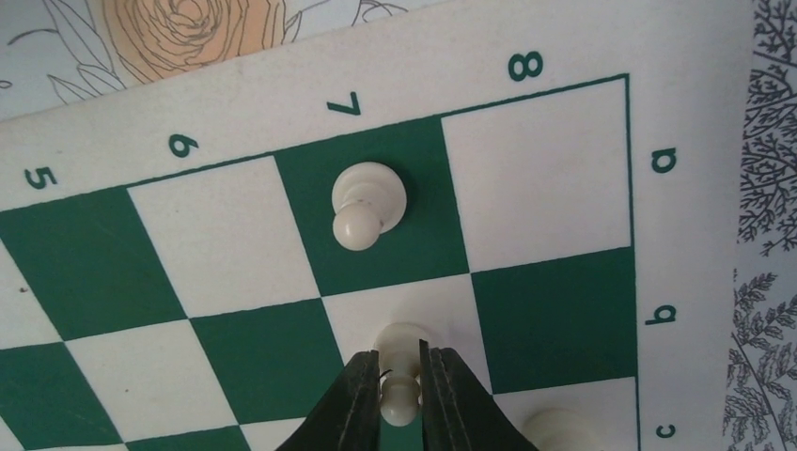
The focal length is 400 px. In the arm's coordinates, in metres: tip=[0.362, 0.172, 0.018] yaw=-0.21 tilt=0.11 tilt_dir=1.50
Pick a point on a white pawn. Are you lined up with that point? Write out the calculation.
White pawn: pixel (398, 394)
Going straight down, the gripper lands at: (408, 372)
Offset right in the image ≈ -0.002 m
Offset up in the image ≈ 0.003 m
Image right, in the arm's axes = (cos(yaw), sin(yaw)) = (cos(-0.21), sin(-0.21)) = (0.978, -0.208)
Image up, in the arm's axes = (-sin(yaw), cos(yaw)) = (0.208, 0.978)
Move = offset right * image right + offset up * image up = -0.002 * (0.978, -0.208) + 0.003 * (0.208, 0.978) = (-0.001, 0.003) m
Goal = tip + move = (0.362, 0.172) + (-0.001, 0.003) = (0.361, 0.175) m
Length of the move = sqrt((-0.001)^2 + 0.003^2) = 0.003 m
Lined up (within 0.02 m)? 0.003 < 0.02, so yes
